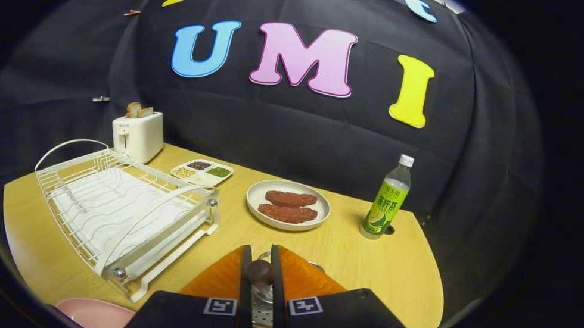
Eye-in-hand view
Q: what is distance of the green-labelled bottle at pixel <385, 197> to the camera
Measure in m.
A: 0.354
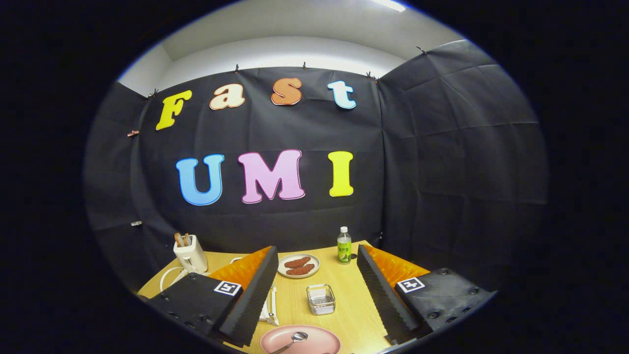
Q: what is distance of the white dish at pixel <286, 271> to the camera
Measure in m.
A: 0.590
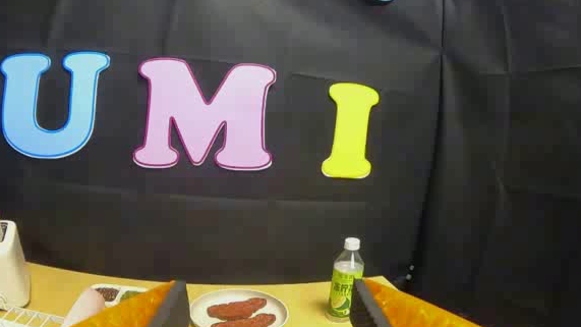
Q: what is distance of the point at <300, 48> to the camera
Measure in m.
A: 0.850
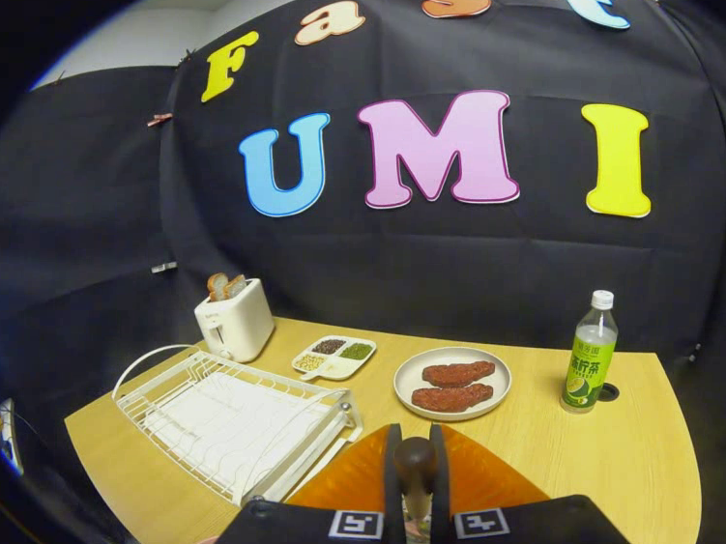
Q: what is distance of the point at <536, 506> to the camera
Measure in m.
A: 0.051
